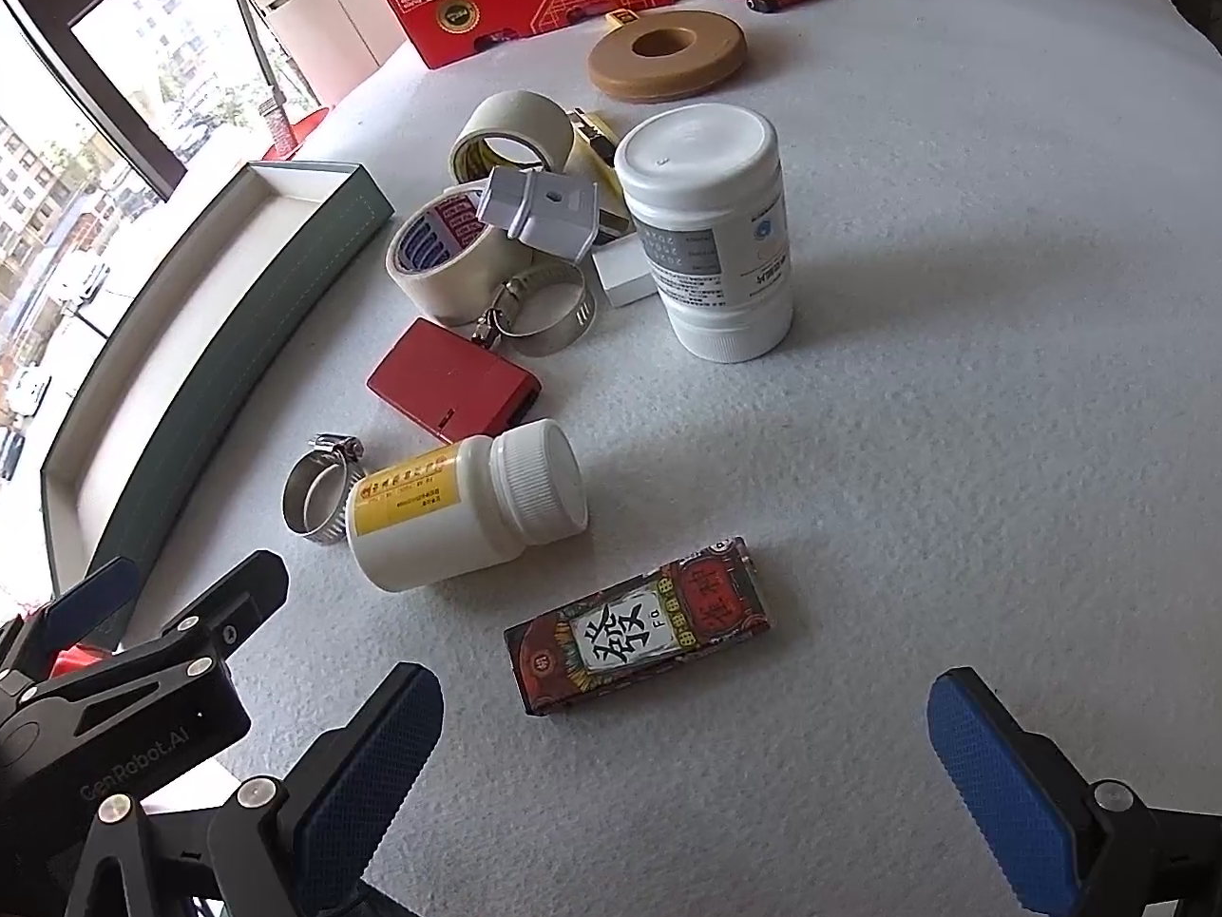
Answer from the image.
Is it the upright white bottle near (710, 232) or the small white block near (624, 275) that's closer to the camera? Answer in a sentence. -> Looking at the upright white bottle near (710, 232) and the small white block near (624, 275), what sits nearer the lens is the upright white bottle.
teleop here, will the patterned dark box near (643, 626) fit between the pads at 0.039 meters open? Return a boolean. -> true
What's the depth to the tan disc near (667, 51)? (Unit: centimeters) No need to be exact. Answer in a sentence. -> The distance between the lens and the tan disc near (667, 51) is 25 centimeters.
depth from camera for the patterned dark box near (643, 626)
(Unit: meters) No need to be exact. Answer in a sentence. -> The estimated depth of the patterned dark box near (643, 626) from the camera is 0.14 meters.
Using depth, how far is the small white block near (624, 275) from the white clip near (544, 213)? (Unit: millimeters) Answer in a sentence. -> The actual distance between the small white block near (624, 275) and the white clip near (544, 213) is close to 35 millimeters.
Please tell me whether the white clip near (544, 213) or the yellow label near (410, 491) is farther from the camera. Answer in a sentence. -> Comparing the yellow label near (410, 491) and the white clip near (544, 213), the more distant object is the white clip.
